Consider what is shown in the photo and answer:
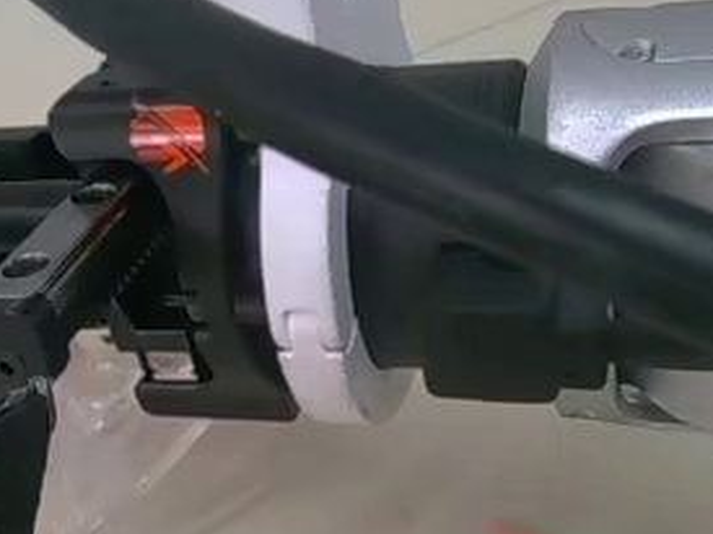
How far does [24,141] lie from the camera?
0.176 metres

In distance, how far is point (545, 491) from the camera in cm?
21.8

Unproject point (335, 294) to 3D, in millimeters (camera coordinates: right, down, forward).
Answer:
(-3, 4, 140)

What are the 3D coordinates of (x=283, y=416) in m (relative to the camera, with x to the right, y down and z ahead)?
(-0.012, 0.024, 0.165)

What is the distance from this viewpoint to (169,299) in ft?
0.502

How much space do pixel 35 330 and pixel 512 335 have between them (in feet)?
0.205

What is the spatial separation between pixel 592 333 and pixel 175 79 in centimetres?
8.2

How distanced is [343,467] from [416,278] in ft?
0.310

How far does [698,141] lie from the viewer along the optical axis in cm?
13.0

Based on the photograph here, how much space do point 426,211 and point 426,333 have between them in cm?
7.8

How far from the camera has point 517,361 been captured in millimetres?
143

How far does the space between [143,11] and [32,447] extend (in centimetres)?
4.3

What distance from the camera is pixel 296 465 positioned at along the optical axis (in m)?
0.225

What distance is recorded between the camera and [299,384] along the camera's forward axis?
0.151m

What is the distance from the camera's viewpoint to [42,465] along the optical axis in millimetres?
94

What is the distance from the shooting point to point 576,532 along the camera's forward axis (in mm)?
208

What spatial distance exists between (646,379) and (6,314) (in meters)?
0.087

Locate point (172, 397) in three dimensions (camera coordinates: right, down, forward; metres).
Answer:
(-0.030, 0.021, 0.165)
